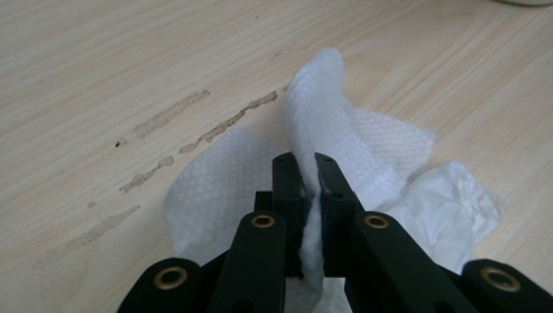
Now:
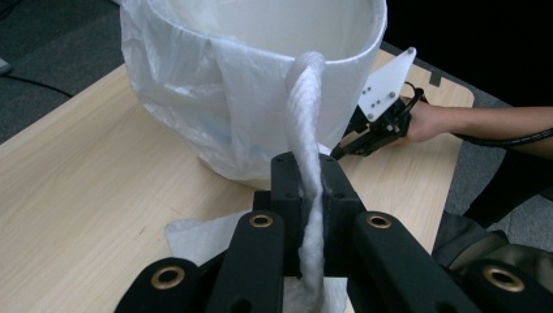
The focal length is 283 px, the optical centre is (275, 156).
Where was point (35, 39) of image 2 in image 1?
out of view
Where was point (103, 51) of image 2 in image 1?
out of view
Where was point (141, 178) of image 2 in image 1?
out of view
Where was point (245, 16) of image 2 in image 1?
out of view
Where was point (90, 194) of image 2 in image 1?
out of view
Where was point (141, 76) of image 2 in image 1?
out of view
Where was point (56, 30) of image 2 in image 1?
out of view
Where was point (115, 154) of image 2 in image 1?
out of view
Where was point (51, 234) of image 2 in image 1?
out of view
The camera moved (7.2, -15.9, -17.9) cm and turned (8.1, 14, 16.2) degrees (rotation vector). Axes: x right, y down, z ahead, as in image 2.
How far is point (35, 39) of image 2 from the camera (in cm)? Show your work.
In image 1: out of view, so can't triangulate
Estimated depth ≈ 149.2 cm
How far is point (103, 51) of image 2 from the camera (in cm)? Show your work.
In image 1: out of view, so can't triangulate
Estimated depth ≈ 149.4 cm
